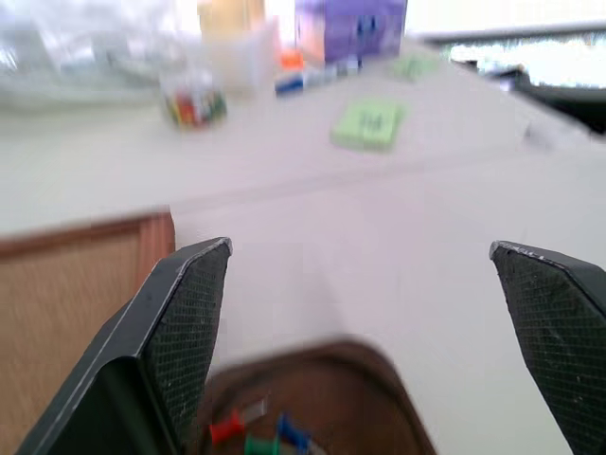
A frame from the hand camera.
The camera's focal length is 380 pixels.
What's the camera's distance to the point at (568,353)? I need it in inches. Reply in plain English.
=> The point at (568,353) is at a depth of 3 inches.
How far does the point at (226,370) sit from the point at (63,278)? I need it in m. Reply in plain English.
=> The distance from the point at (63,278) to the point at (226,370) is 0.12 meters.
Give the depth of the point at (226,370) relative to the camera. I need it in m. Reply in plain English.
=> The depth of the point at (226,370) is 0.16 meters.
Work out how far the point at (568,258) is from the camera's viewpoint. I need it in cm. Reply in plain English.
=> Relative to the camera, the point at (568,258) sits at a depth of 8 centimeters.
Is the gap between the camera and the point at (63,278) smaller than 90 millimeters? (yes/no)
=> no
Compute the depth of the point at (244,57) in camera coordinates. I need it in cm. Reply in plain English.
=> The point at (244,57) has a depth from the camera of 42 centimeters.
